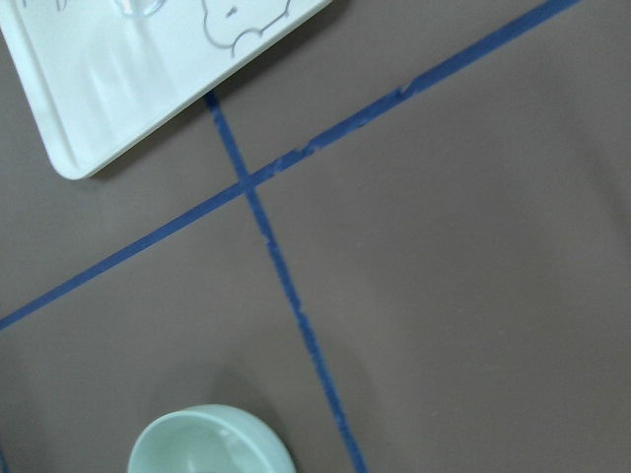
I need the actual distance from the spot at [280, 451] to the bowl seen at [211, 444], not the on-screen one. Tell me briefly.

roughly 77 mm

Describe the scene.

A grey-brown surface is crossed by blue lines that meet at an intersection. A white tray with a line drawing and a clear object on it is partly visible at the top left. A pale green, round, cup-like container is cut off by the bottom edge.

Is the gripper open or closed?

No gripper is visible in this photo, so that can't be told.

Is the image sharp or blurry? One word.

Blurry

